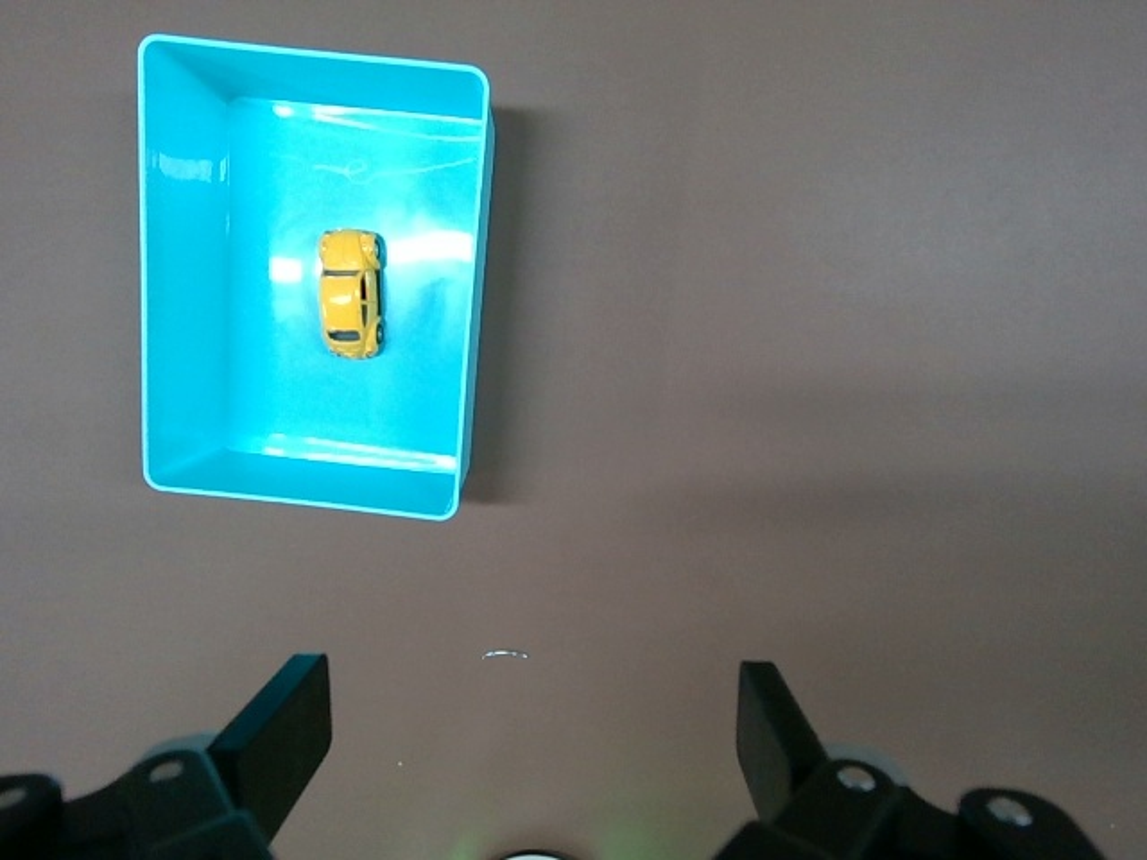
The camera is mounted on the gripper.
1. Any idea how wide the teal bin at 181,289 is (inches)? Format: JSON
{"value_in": 9.7}
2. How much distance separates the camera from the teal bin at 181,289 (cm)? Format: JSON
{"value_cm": 53.7}
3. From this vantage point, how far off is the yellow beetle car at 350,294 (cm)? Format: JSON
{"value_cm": 55.8}
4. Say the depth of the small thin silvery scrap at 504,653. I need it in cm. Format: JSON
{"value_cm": 65.4}
